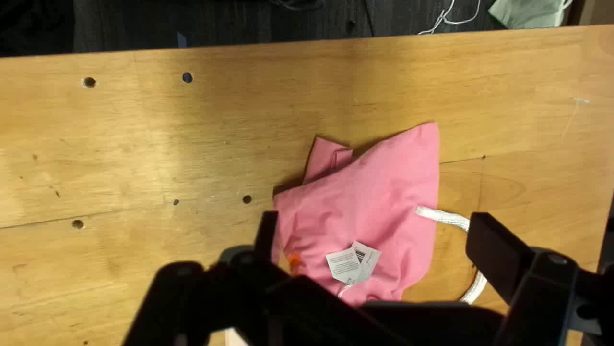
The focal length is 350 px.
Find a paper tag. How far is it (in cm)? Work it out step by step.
Position in the image: (344, 265)
Edge pixels: (339, 251), (351, 284)
Size in the image = √((351 − 339)² + (284 − 251)²) = 35 px
Real size ≈ 3.5 cm
Distance from the camera = focal length × real size ÷ size in the image = 350 × 3.5 ÷ 35 = 35.0 cm
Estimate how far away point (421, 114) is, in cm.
38.9
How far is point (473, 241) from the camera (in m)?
0.155
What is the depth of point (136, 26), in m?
1.021
